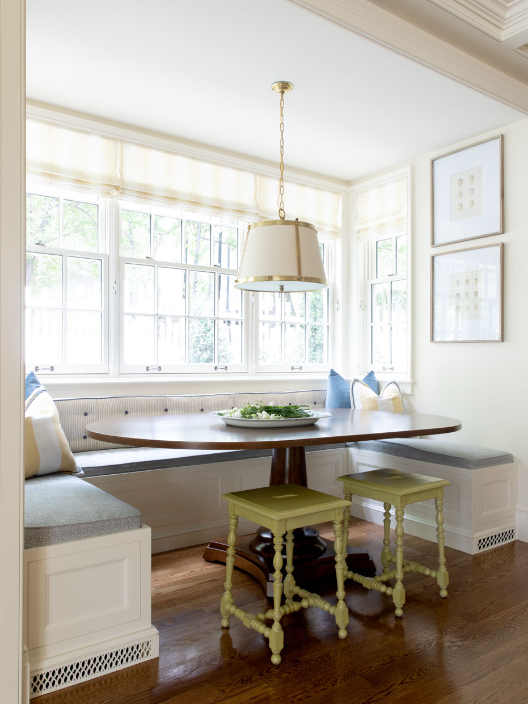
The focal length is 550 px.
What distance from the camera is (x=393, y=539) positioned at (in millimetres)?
3182

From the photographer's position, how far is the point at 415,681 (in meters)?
1.78

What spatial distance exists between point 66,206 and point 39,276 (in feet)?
1.60

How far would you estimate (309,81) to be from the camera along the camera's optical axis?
3049 millimetres

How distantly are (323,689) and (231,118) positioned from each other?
315 centimetres

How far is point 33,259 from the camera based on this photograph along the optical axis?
3.36 metres

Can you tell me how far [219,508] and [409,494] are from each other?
1293 mm

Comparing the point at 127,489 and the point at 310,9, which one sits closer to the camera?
the point at 310,9

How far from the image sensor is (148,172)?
3668mm

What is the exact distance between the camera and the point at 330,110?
3.40 m

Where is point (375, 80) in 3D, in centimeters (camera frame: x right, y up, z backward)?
(61, 148, -302)

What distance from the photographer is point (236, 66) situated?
2893mm

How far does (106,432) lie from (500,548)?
7.68 feet

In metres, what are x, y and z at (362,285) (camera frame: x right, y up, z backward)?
(0.83, 0.56, -4.63)

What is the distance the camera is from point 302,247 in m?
2.74

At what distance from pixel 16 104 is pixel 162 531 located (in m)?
2.24

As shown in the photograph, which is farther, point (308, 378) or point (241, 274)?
point (308, 378)

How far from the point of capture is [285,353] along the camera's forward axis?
4481 millimetres

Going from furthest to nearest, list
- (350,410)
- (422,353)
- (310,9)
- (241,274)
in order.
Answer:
(422,353) → (350,410) → (241,274) → (310,9)

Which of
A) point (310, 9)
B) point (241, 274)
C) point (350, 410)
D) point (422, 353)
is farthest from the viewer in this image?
point (422, 353)

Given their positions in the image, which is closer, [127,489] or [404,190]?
[127,489]

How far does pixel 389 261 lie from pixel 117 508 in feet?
10.5

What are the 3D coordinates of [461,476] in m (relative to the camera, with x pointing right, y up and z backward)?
(1.12, -0.71, -3.09)
